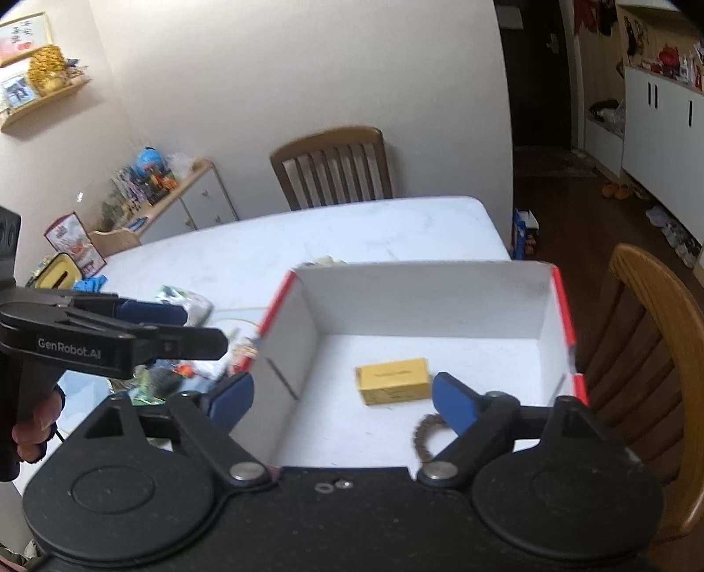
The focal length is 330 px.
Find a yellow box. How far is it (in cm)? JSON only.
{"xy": [393, 381], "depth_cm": 31.0}
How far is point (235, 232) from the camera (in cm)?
72.7
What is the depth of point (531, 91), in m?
2.01
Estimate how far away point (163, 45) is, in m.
0.91
